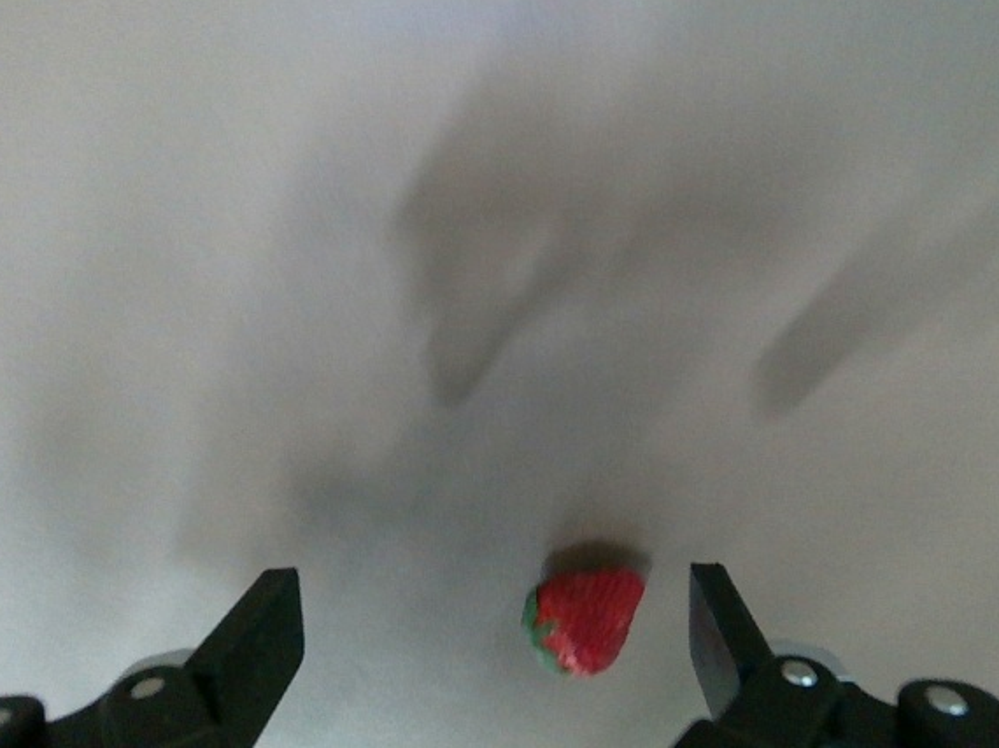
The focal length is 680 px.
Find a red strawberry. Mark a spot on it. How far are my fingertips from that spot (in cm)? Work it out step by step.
Where the fingertips would meet: at (496, 577), depth ≈ 16.4 cm
Red strawberry: at (580, 612), depth ≈ 19.7 cm
Forward = object depth - fingertip depth = 19.7 - 16.4 = 3.3 cm
Right of the fingertips ≈ 2.3 cm
Down from the fingertips ≈ 2.2 cm
Total distance = √(forward² + right² + down²) = √(3.3² + 2.3² + 2.2²) = 4.6 cm
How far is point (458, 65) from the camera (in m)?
0.150
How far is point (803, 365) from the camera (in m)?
0.175
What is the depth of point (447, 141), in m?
0.157
